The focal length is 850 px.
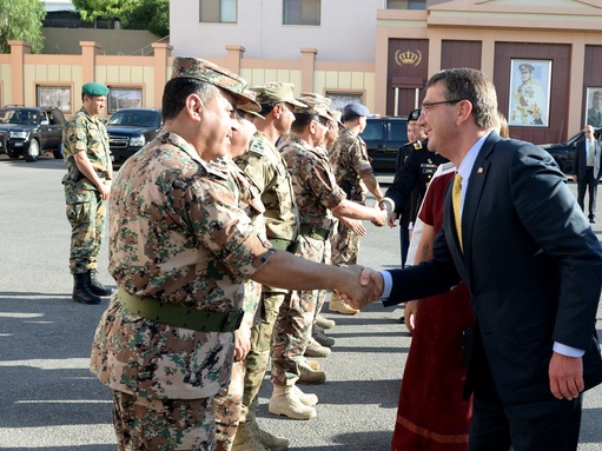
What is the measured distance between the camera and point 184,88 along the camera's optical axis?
10.3 ft

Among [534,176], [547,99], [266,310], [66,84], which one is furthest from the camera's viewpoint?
[66,84]

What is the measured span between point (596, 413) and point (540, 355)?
3.06 m

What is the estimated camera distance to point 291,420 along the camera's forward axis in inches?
219

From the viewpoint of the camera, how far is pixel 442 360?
435cm

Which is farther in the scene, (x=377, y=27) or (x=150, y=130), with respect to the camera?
(x=377, y=27)

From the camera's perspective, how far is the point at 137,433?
3135 millimetres

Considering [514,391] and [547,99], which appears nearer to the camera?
[514,391]

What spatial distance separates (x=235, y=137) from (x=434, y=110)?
91 centimetres

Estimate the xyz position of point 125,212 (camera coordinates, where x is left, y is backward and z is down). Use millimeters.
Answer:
(599, -3048, -42)

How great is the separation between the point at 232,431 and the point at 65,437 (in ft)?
5.60

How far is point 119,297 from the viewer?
126 inches

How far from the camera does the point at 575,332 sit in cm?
278

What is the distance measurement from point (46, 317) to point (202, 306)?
562 cm

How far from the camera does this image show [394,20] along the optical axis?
110 ft

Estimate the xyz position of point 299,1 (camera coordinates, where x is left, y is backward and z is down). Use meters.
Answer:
(-0.01, -36.70, -9.42)

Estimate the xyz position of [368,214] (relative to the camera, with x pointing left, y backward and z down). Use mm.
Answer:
(-466, -5879, -72)

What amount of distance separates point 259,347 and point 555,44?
100ft

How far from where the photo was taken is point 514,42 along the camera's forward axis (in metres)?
32.8

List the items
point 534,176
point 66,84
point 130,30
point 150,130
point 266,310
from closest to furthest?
1. point 534,176
2. point 266,310
3. point 150,130
4. point 66,84
5. point 130,30

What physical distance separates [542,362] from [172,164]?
4.76ft

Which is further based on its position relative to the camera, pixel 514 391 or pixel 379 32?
pixel 379 32

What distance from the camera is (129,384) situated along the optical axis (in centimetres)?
306
